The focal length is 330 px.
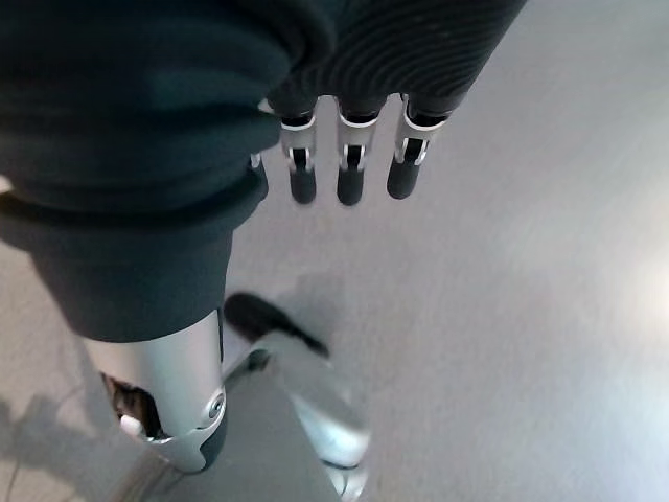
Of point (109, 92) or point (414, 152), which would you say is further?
point (414, 152)

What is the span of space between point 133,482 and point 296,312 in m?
0.41

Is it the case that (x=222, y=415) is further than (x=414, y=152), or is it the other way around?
(x=414, y=152)

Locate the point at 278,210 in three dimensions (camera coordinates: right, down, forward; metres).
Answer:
(-0.068, -0.099, 0.574)

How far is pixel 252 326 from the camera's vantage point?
542 mm

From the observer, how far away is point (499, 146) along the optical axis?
24.70 inches

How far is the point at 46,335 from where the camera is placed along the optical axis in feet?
1.70

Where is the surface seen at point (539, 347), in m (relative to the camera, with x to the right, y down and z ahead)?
(0.390, 0.141, 0.581)

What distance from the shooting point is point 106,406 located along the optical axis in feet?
1.70

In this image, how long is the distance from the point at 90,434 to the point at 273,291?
356 mm

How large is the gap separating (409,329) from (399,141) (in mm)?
456

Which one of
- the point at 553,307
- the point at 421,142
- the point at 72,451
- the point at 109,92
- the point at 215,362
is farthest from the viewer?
the point at 553,307

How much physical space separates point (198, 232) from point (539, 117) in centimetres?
79.2

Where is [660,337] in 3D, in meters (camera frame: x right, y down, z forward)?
(0.636, 0.130, 0.604)

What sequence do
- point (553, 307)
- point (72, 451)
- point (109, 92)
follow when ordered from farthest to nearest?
1. point (553, 307)
2. point (72, 451)
3. point (109, 92)

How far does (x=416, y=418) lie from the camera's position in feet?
1.80

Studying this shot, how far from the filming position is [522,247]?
1.980 ft

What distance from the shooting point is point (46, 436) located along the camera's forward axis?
19.96 inches

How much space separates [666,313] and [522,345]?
0.30m

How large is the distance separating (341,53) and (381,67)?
1.2 centimetres

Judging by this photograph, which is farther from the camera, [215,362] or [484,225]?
[484,225]

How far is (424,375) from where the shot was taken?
55.9 cm

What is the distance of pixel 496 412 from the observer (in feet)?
1.84
